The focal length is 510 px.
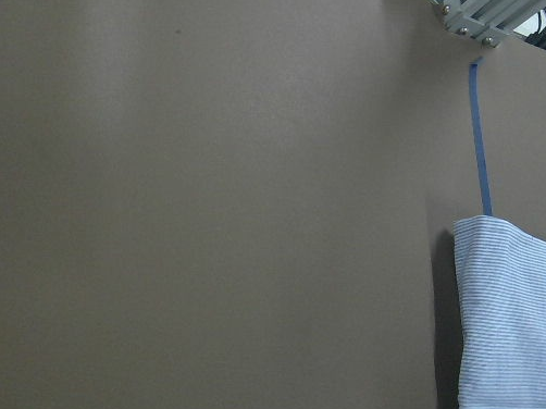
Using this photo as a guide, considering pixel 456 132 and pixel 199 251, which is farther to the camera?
pixel 456 132

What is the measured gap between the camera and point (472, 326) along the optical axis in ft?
1.17

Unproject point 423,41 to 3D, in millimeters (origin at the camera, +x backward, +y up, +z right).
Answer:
(-462, 151, 140)

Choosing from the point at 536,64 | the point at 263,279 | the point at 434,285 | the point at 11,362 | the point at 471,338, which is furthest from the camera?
the point at 536,64

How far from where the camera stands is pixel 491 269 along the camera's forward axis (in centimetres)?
37.0

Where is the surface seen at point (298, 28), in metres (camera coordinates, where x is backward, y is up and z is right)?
(-0.406, 0.142, 0.021)

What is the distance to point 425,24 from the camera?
47.0 cm

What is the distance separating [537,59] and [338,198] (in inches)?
12.73

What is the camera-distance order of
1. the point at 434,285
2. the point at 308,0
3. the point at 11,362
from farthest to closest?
the point at 308,0, the point at 434,285, the point at 11,362

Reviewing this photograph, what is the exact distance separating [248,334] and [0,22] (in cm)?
24.3

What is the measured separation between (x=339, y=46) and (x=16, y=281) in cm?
29.5

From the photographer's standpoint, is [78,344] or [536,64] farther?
[536,64]

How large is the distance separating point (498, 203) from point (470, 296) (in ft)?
0.37

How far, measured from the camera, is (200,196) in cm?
32.8

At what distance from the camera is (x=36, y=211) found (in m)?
0.29

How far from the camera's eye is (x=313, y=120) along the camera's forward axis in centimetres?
38.3

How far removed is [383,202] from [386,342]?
0.10 m

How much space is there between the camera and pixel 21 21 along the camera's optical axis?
316 millimetres

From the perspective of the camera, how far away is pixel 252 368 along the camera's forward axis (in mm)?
309

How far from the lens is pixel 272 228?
34.2 cm

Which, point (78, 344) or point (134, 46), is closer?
point (78, 344)

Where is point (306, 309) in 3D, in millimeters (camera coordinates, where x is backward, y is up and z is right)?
(-334, -69, 22)

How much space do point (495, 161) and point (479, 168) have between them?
24mm
